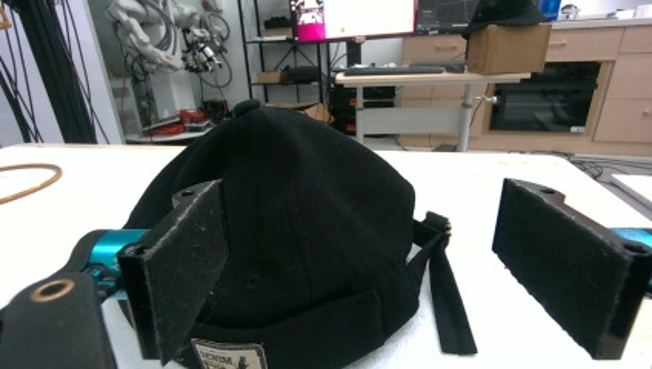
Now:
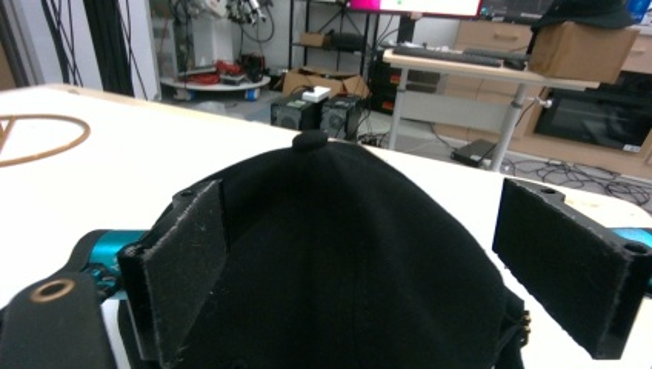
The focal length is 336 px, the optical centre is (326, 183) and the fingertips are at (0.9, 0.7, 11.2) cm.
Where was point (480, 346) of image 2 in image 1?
[395, 229]
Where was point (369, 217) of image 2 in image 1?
[293, 144]
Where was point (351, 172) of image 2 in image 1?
[277, 120]
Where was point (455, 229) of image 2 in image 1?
[371, 156]
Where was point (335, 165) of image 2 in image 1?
[265, 117]
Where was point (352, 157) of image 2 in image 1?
[279, 111]
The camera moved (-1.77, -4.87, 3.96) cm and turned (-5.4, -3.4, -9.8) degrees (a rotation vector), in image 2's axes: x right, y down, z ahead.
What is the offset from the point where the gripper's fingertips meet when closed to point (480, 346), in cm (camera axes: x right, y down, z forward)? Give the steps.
In image 1: (395, 229)
Lens distortion: small
Without the rotation = (395, 229) rotated by (5.4, 3.4, 9.8) degrees = (409, 210)
Disparity in y = 210 - 346 = -136 px
Pixels from centre = 210 - 183 = 27 px
Depth = (focal length × move down - pixels from centre × move ahead) / disparity = (336 × (-4.87) - 27 × 3.96) / (-136) = (-1636.32 - 106.92) / (-136) = -1743.24 / (-136) = 12.8 cm
Right of the camera = (x - centre x) × depth / focal length = (480 - 326) × 12.8 / 336 = 5.9 cm
Down from the camera = (y - centre y) × depth / focal length = (346 - 183) × 12.8 / 336 = 6.2 cm
Offset = (right, down, depth) - fingertips = (5.9, 6.2, 12.8) - (0.9, 0.7, 11.2) = (5.0, 5.5, 1.6) cm
Between the fingers? no
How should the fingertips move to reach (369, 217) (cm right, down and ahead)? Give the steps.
In image 1: (293, 144)
Lens distortion: small
Without the rotation = (293, 144) rotated by (5.4, 3.4, 9.8) degrees = (323, 108)
Disparity in y = 108 - 217 = -109 px
Pixels from centre = 108 - 183 = -75 px
Depth = (focal length × move down - pixels from centre × move ahead) / disparity = (336 × (-4.87) - (-75) × 3.96) / (-109) = (-1636.32 - (-297)) / (-109) = -1339.32 / (-109) = 12.3 cm
Right of the camera = (x - centre x) × depth / focal length = (369 - 326) × 12.3 / 336 = 1.6 cm
Down from the camera = (y - centre y) × depth / focal length = (217 - 183) × 12.3 / 336 = 1.2 cm
Offset = (right, down, depth) - fingertips = (1.6, 1.2, 12.3) - (0.9, 0.7, 11.2) = (0.7, 0.5, 1.1) cm
Between the fingers? maybe
